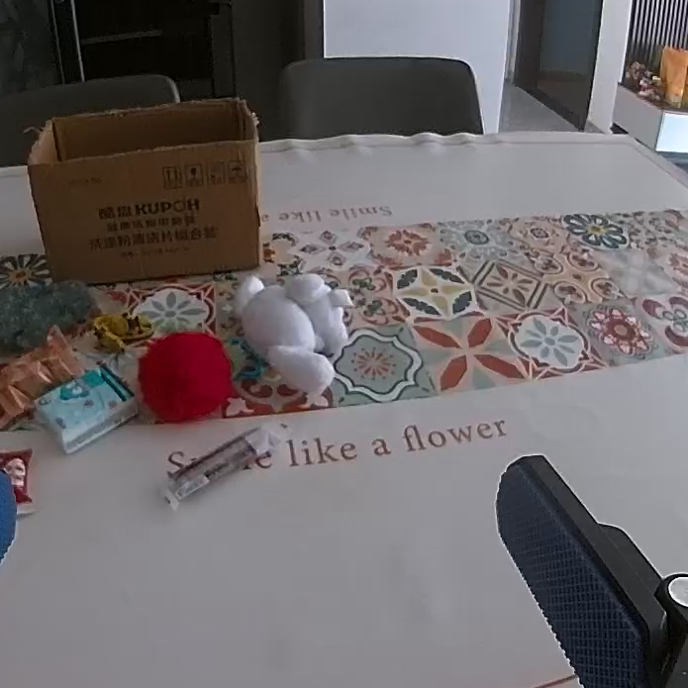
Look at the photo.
(1) Can you tell me whether the white plush toy seen at (x=293, y=325) or the small tube seen at (x=227, y=463) is closer to the camera?
Solution: The small tube
(2) Can you tell me whether the red pompom seen at (x=184, y=374) or the open cardboard box seen at (x=149, y=191) is closer to the camera?
Solution: The red pompom
(3) Can you tell me whether the tissue pack seen at (x=88, y=404) or the green knitted cloth seen at (x=34, y=315) is closer to the camera?
Solution: The tissue pack
(4) To grasp the red pompom seen at (x=184, y=374), what opening width is needed (centimeters)?
Solution: 7.5 centimetres
(5) need distance the small tube seen at (x=227, y=463) to the white plush toy seen at (x=293, y=325)
Give it in centimeters.
Solution: 13.4 centimetres
(6) Let's figure out how wide the open cardboard box seen at (x=149, y=191) is. Give it in centimeters.
Solution: 23.2 centimetres
